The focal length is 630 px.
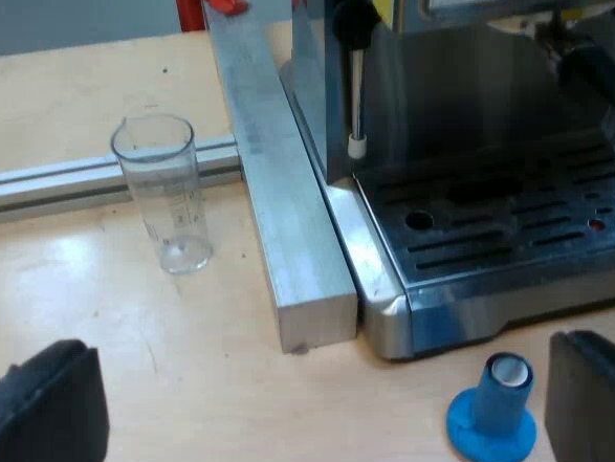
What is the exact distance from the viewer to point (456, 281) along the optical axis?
0.394 meters

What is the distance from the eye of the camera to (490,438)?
0.359m

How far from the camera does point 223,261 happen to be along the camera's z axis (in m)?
0.489

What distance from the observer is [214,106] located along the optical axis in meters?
0.640

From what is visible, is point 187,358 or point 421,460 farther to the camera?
point 187,358

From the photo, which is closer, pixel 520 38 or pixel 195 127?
pixel 520 38

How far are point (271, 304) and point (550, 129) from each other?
24.7cm

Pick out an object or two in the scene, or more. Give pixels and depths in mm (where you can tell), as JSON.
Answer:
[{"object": "espresso machine", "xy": [475, 108], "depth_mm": 450}, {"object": "blue tamper", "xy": [492, 414], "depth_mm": 345}, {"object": "measuring glass", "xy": [166, 198]}, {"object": "drip tray", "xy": [495, 210], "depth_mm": 437}]

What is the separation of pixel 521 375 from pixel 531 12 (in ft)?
0.586

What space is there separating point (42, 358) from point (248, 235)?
1.316 feet

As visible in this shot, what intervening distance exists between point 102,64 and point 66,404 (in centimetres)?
66.4

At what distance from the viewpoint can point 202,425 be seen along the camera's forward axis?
0.393m

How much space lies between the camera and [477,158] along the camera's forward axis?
1.559 feet

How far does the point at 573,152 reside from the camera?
0.476 meters

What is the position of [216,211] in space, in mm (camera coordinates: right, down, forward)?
(-76, -17, 528)

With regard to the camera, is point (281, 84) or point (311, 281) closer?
point (311, 281)

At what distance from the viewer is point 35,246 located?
0.508m

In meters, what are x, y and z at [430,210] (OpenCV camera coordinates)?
(0.085, -0.015, 0.439)
